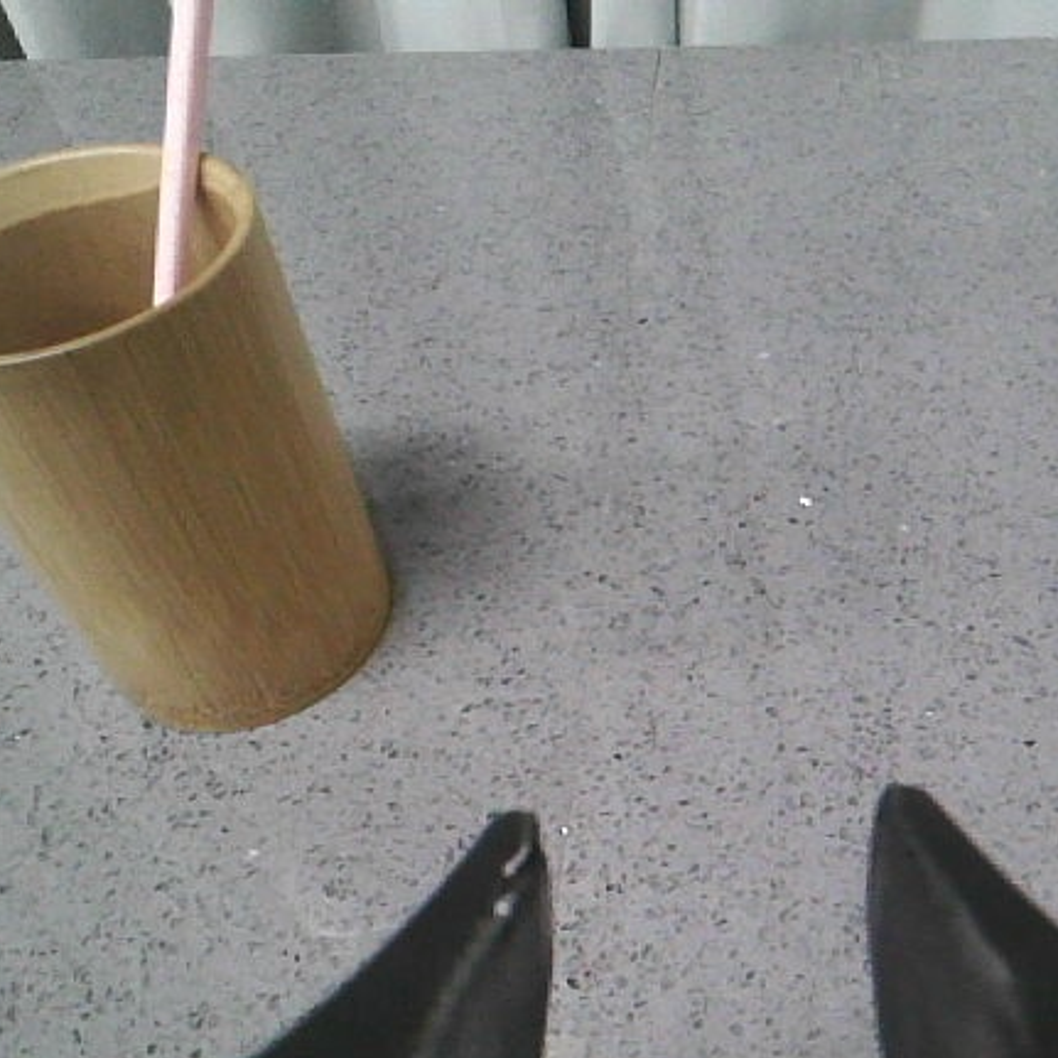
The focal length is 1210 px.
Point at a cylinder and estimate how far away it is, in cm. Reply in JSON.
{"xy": [148, 443], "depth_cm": 25.0}
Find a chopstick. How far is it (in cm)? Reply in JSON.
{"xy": [182, 136], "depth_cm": 27.2}
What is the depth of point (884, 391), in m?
0.410
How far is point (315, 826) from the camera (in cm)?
30.7
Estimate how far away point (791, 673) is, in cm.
33.3
